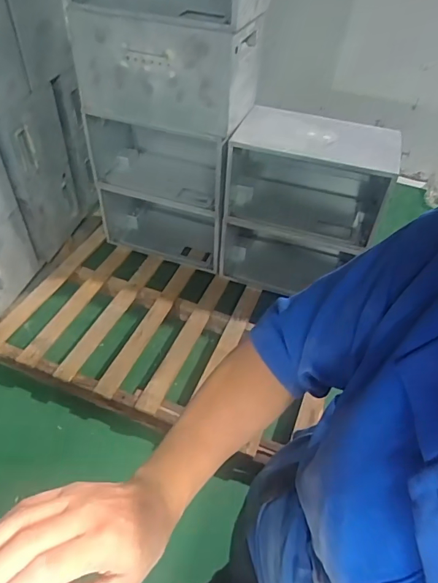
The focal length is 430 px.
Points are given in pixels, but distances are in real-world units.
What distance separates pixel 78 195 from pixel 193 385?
102.7 centimetres

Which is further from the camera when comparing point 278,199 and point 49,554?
point 278,199

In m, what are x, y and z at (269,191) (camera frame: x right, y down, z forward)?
(0.205, -0.404, 1.744)

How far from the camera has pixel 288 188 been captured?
177.2cm

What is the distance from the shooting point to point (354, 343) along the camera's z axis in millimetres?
306

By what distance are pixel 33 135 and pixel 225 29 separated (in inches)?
31.20

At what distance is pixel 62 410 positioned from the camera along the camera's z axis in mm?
1449

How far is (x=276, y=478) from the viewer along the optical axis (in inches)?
19.55

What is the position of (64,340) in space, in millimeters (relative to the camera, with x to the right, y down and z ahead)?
(-593, 190, 1653)

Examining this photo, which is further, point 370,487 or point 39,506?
point 39,506

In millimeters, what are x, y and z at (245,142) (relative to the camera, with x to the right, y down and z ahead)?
(83, -471, 1363)

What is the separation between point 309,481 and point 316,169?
5.137 ft

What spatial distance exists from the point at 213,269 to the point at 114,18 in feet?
3.010

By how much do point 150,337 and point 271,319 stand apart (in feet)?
4.059

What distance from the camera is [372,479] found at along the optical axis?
24.3 centimetres

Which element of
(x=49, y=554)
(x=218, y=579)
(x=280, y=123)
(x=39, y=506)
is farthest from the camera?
(x=280, y=123)

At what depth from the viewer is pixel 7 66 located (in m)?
1.360

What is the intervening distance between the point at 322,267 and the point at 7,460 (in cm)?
137.1

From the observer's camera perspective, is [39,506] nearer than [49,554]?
No

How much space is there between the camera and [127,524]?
269 millimetres

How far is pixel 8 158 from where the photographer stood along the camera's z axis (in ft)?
4.845

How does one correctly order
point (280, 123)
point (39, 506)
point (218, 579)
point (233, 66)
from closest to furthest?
point (39, 506)
point (218, 579)
point (233, 66)
point (280, 123)

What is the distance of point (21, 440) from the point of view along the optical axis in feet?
4.466
